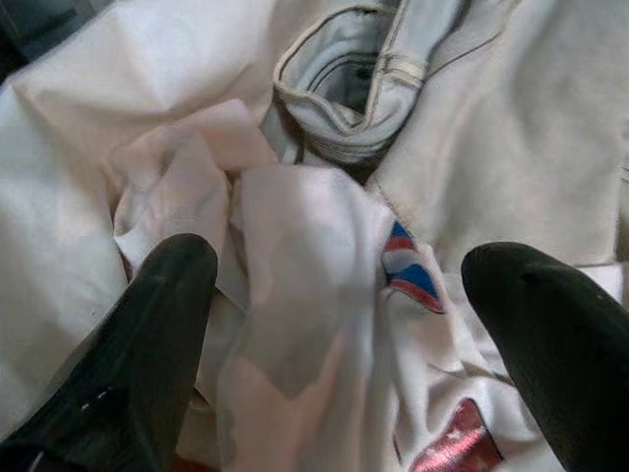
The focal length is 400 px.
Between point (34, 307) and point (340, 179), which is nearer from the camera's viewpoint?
point (34, 307)

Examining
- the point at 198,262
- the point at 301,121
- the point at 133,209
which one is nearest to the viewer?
the point at 198,262

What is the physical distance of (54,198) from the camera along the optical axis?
11.6 centimetres

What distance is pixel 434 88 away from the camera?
0.490ft

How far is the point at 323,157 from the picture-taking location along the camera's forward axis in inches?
7.74

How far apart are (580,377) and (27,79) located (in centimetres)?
14.7

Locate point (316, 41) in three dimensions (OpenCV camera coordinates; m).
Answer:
(0.001, -0.088, 0.185)

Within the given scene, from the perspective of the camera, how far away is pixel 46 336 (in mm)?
112

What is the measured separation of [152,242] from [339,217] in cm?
6.4

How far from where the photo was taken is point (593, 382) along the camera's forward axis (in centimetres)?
6.3

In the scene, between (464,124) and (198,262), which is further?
(464,124)

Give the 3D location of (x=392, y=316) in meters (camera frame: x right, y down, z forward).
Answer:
(0.024, 0.026, 0.123)

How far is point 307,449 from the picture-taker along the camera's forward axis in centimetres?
10.8

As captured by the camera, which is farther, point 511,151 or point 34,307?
point 511,151

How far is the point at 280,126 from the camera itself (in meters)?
0.196

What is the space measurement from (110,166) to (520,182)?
148mm

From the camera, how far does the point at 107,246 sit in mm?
127

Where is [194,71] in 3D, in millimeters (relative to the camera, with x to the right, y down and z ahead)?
(-45, -59, 148)

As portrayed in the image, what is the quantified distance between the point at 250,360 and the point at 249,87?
111 mm

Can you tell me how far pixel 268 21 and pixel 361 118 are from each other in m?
0.054

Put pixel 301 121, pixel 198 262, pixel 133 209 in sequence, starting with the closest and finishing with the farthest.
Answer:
1. pixel 198 262
2. pixel 133 209
3. pixel 301 121

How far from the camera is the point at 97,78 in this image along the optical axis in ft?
0.417

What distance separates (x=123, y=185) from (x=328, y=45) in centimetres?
11.6
